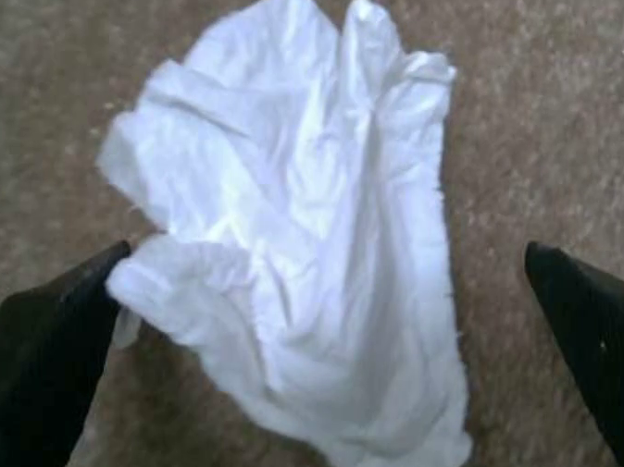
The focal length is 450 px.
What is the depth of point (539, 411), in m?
0.12
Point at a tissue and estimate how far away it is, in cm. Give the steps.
Pixel: (305, 232)
Endpoints: (146, 243), (446, 229)
Size in pixels = sqrt((446 - 146)**2 + (243 - 229)**2) = 300 px
Actual size ~ 7.3 cm
Depth = focal length * actual size / size in pixels = 450 * 7.3 / 300 = 10.9 cm
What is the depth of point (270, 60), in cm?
11.8
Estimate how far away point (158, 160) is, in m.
0.11
